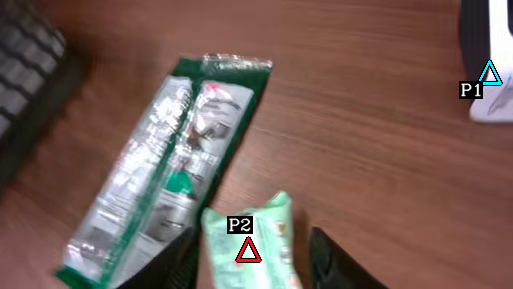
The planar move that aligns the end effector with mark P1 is 16 centimetres to the right and 4 centimetres up.
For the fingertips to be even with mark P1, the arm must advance 11 centimetres.
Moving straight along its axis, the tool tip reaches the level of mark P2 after 8 centimetres.
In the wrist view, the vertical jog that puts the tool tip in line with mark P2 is 8 centimetres down.
